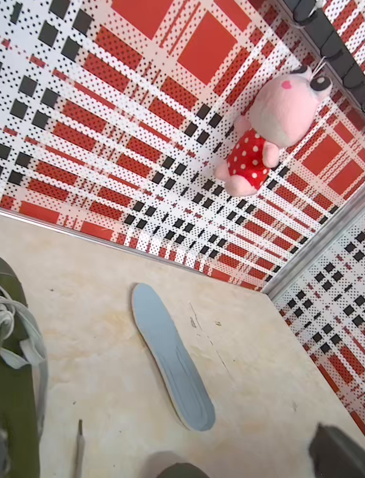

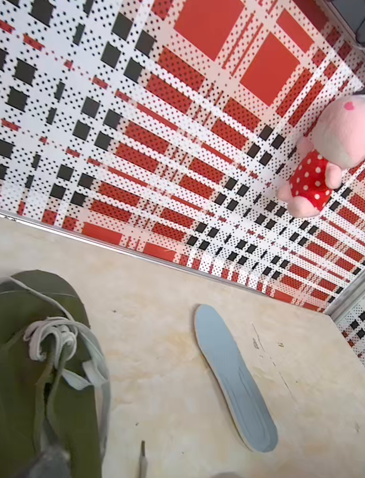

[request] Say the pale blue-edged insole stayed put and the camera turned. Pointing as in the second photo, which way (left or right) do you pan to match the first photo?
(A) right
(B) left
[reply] A
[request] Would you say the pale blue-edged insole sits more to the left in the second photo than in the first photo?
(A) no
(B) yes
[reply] A
